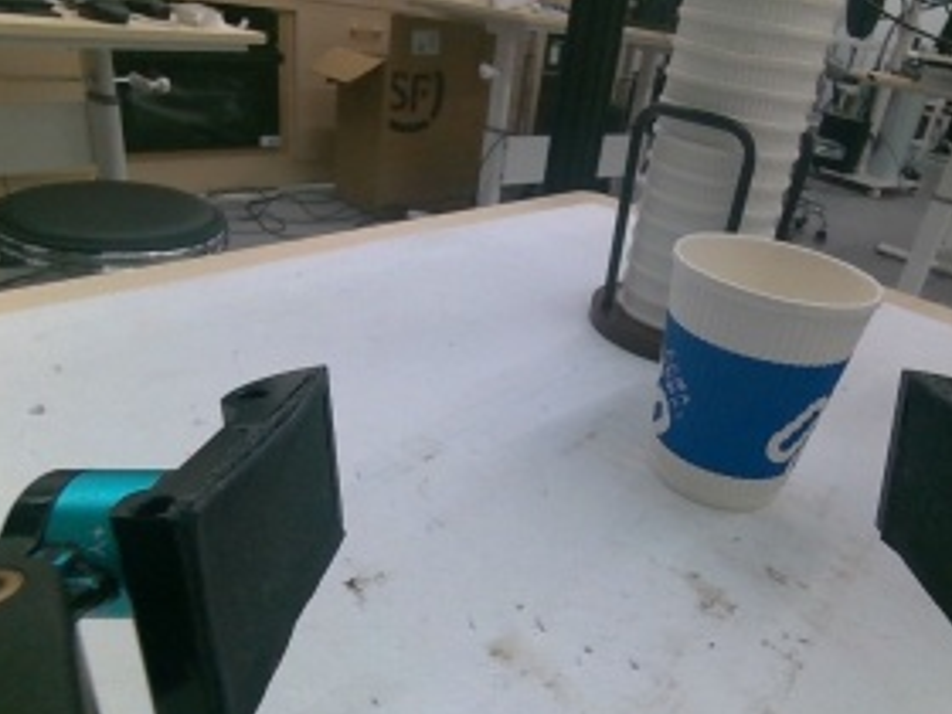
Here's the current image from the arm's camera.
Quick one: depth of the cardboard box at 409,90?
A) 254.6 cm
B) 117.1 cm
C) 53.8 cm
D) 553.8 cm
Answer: A
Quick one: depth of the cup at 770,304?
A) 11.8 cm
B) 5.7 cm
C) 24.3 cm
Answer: C
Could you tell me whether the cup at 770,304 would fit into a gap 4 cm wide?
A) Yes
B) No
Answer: B
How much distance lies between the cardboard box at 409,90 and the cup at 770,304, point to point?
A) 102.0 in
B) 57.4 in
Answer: A
